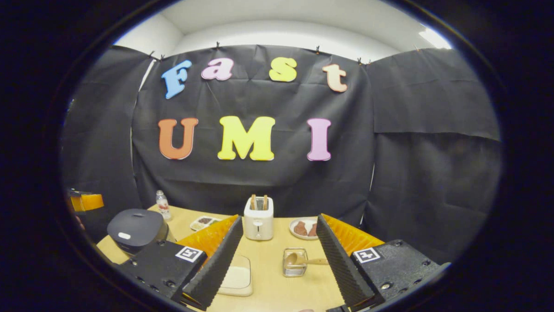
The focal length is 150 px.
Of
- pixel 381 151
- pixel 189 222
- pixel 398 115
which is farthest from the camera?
pixel 381 151

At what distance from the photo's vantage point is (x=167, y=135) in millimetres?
809

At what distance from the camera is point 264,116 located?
0.943 metres

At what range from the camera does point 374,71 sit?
884mm

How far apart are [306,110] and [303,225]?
81.6cm

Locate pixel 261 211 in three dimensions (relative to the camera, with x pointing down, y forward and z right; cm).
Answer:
(26.4, 58.7, -6.7)

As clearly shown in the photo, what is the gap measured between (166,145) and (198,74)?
2.110 feet

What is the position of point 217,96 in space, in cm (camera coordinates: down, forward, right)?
(-47.1, 89.0, -40.8)

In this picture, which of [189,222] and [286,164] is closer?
[189,222]

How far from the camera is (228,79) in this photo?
2.946ft

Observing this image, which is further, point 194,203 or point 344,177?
point 344,177

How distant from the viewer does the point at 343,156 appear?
0.982 meters

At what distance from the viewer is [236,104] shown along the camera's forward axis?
0.916m

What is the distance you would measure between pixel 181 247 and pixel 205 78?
1.174 meters

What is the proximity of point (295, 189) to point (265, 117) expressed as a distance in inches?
22.20

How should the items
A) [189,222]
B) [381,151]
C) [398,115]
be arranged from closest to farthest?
[189,222]
[398,115]
[381,151]

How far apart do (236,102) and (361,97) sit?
97.2 centimetres

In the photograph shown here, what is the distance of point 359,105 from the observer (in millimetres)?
986

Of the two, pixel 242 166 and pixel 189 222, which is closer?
pixel 189 222

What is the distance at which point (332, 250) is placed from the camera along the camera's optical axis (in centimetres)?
8.5

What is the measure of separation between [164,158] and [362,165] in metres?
1.433

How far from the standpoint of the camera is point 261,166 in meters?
0.930

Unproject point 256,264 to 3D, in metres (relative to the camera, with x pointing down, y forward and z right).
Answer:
(0.449, 0.403, -0.077)
